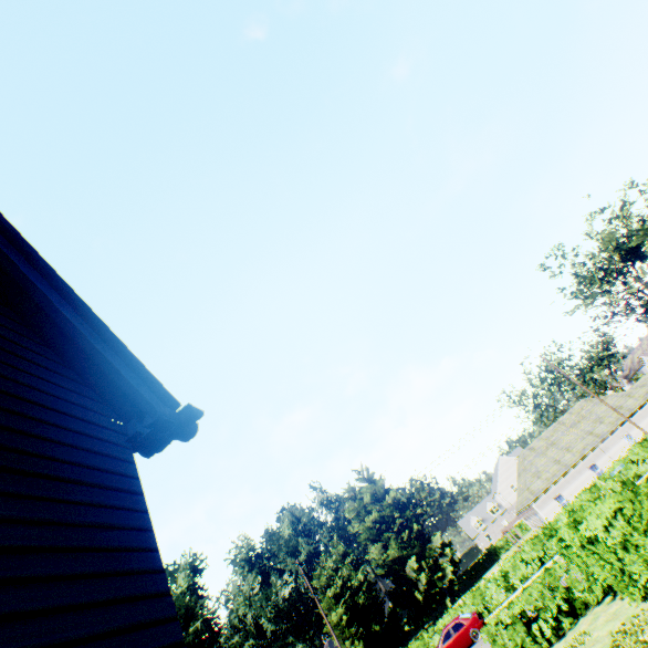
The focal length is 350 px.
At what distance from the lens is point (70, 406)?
305 centimetres

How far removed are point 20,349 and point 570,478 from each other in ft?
160

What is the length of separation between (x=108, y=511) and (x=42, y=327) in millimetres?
1862

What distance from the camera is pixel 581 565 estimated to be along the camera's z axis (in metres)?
14.5

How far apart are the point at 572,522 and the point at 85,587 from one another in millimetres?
15699

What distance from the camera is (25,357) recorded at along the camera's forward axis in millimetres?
2976

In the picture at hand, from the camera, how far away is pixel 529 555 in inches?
1149

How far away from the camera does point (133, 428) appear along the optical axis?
3.56 metres

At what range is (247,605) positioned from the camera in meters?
58.1

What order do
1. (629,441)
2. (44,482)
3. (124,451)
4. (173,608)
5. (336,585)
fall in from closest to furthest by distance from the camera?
(44,482)
(173,608)
(124,451)
(629,441)
(336,585)

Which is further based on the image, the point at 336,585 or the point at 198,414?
the point at 336,585

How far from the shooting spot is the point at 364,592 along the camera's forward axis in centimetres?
5243

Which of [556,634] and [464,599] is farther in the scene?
[464,599]

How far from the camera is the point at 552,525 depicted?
16.1 m

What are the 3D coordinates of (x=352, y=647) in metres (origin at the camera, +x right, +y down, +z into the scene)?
(2.92, 34.45, 37.71)

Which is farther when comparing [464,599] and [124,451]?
[464,599]

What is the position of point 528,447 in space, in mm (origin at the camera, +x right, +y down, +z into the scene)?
(25791, 15687, 45523)

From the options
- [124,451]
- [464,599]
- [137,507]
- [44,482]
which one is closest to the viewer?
[44,482]

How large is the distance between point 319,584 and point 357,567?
53.9ft

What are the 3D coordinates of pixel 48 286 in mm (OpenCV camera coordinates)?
(-2567, -341, 3225)

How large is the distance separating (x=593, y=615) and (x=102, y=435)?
20.1 meters

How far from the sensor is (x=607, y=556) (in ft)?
41.2

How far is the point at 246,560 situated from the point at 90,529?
238 ft
